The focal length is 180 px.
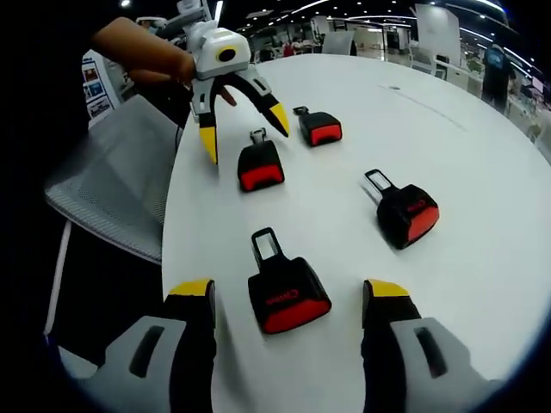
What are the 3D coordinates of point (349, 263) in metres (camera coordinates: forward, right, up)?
(0.134, 0.054, -0.049)

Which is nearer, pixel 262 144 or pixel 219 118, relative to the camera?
pixel 262 144

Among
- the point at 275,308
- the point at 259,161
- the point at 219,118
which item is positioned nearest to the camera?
the point at 275,308

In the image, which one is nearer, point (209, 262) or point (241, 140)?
point (209, 262)

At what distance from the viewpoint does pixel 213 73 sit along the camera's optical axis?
0.19 metres

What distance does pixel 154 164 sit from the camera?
0.37 meters

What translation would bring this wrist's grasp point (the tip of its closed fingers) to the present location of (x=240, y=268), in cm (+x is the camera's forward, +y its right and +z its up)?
(2.6, -4.0, 0.4)

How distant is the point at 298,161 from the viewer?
232mm

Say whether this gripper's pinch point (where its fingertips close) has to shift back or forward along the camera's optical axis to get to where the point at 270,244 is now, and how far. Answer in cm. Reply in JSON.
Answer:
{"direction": "forward", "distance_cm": 2.6}

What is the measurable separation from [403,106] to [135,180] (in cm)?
62.9

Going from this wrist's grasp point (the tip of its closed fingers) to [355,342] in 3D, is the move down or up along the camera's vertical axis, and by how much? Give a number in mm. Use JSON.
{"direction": "down", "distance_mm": 36}

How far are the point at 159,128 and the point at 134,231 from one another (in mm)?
360

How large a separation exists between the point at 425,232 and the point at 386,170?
0.301 ft

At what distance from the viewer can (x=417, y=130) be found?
0.763 ft

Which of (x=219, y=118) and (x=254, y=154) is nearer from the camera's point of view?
(x=254, y=154)

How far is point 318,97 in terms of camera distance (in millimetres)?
387

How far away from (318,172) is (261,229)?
0.311 ft

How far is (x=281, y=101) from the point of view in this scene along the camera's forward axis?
0.42 meters

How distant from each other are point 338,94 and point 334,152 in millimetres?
274

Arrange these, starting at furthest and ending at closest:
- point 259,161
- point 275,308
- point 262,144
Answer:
point 262,144, point 259,161, point 275,308

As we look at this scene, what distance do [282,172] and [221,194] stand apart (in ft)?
0.27

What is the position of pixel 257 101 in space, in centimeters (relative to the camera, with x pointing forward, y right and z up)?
(23.3, -3.4, 14.6)

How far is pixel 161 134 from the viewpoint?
0.40 m

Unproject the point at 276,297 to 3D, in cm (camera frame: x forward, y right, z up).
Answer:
(10.2, -0.3, -5.8)

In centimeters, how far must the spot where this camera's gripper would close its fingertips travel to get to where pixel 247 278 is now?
3.8

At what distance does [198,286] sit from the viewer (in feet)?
0.30

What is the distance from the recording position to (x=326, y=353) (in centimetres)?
9.1
